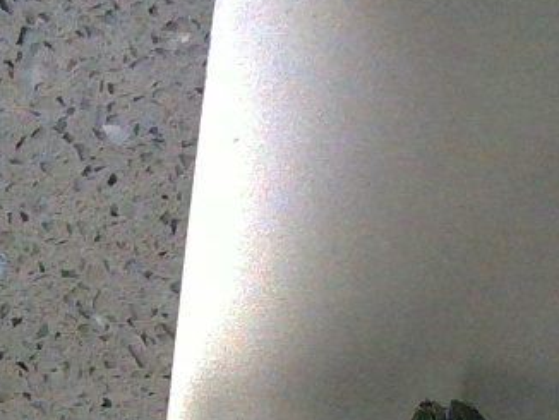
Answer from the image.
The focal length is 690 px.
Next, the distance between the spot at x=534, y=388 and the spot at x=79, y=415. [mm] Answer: Looks like 82 millimetres.
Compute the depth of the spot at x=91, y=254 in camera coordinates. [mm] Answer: Looks like 128 millimetres.
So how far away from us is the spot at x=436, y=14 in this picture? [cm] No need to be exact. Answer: Maybe 11 centimetres.
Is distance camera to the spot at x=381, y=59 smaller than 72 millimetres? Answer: No
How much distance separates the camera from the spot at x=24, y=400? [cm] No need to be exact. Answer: Estimated at 13 centimetres.
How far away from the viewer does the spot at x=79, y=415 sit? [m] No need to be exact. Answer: The depth is 0.13 metres.
